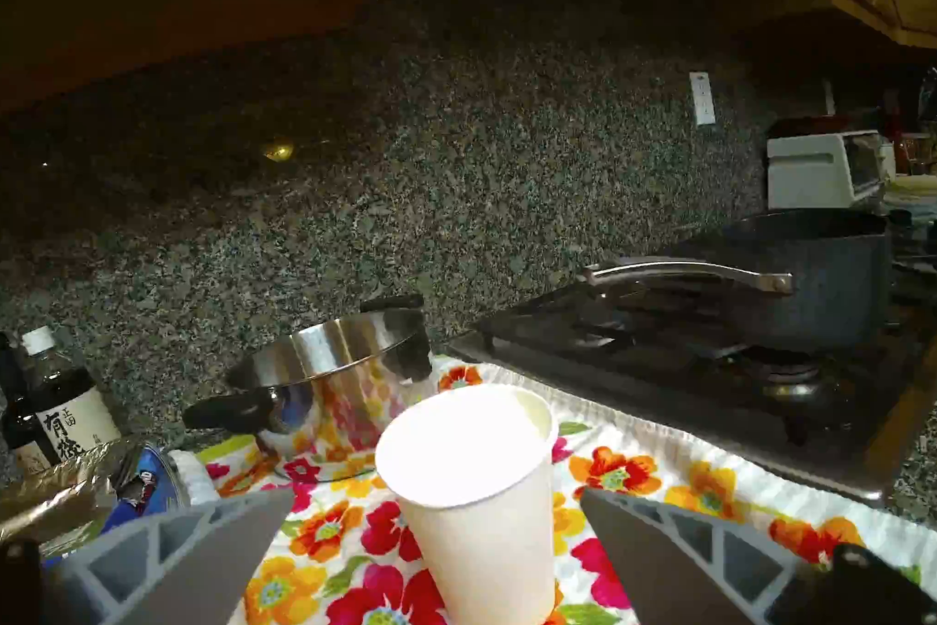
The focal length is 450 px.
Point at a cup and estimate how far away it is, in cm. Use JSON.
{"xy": [470, 452], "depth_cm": 22.3}
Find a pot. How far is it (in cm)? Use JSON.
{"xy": [319, 395], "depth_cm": 34.1}
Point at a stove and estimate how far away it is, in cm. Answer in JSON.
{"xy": [834, 421], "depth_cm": 25.5}
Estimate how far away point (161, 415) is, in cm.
54.5
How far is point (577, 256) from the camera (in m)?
0.791
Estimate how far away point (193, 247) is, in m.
0.520
